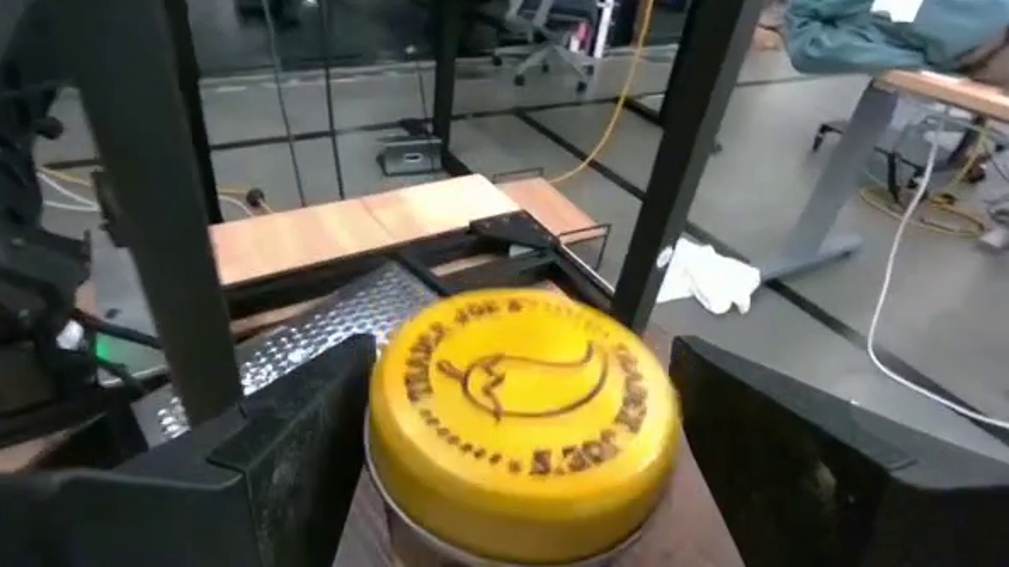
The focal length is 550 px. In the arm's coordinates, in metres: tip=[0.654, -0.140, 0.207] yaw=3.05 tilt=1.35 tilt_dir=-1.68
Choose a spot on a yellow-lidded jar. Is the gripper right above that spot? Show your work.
Yellow-lidded jar: at (526, 406)
Spot straight below the gripper: (529, 356)
Offset right in the image ≈ -0.005 m
Offset up in the image ≈ -0.027 m
Image right, in the arm's axes = (cos(yaw), sin(yaw)) = (cos(3.05), sin(3.05)) = (-0.996, 0.091)
Image up, in the arm's axes = (-sin(yaw), cos(yaw)) = (-0.091, -0.996)
Move = offset right × image right + offset up × image up = -0.005 × (-0.996, 0.091) + (-0.027) × (-0.091, -0.996) = (0.007, 0.026) m
Goal = tip + move = (0.654, -0.140) + (0.007, 0.026) = (0.661, -0.114) m
Distance to move = √(0.007² + 0.026²) = 0.027 m
Lined up (within 0.02 m)? 0.027 ≥ 0.02, so no
